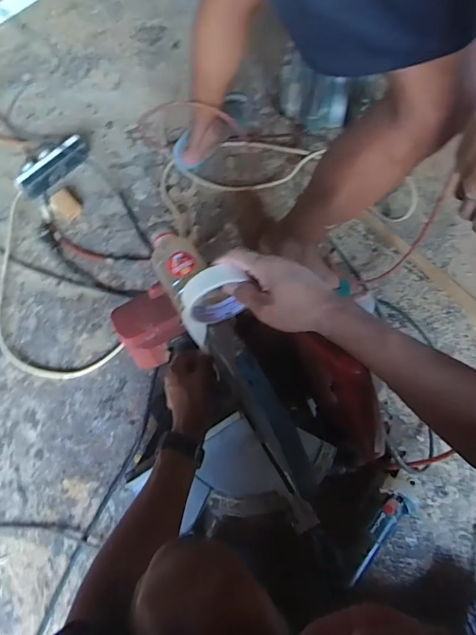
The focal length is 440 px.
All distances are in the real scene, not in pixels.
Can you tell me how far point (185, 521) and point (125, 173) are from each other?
0.807 meters

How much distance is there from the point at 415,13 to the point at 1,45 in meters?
1.298

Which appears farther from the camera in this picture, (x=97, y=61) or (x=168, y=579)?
(x=97, y=61)

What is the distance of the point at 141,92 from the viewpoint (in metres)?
1.179

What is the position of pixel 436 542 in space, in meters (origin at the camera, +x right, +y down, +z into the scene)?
(0.330, 0.374, 0.733)

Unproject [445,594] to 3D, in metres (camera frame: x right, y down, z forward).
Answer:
(0.334, 0.445, 0.709)

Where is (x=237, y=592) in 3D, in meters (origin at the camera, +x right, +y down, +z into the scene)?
(0.000, 0.217, 0.347)

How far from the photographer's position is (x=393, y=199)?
105.5cm

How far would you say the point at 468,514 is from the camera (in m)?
0.746

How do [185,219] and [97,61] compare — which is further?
[97,61]

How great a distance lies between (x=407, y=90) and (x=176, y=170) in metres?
0.705

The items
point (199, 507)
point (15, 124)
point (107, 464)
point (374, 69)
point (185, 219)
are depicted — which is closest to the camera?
point (374, 69)

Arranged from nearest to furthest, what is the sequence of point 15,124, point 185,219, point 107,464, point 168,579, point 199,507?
point 168,579 < point 199,507 < point 107,464 < point 185,219 < point 15,124

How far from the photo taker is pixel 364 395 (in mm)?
465

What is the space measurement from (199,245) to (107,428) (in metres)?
0.440

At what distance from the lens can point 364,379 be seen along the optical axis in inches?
18.04

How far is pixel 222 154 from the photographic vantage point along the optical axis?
3.617ft

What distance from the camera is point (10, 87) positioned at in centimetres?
119.2

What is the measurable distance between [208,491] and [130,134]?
2.900 ft

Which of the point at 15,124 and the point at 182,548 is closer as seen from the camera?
the point at 182,548

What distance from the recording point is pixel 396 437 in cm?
81.5

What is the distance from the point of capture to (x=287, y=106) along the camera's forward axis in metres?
1.097

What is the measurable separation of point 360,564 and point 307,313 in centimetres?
47.8
